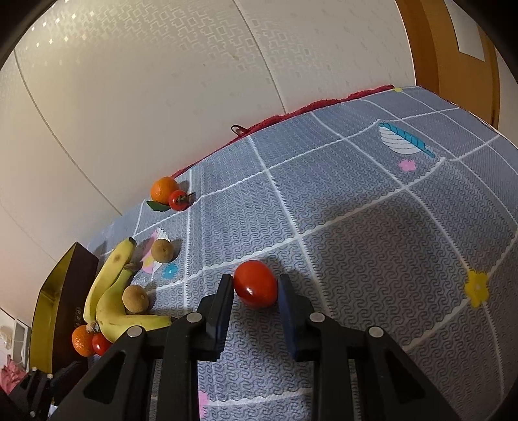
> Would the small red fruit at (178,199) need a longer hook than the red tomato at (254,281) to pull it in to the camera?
yes
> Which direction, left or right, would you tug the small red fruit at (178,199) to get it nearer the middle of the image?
right
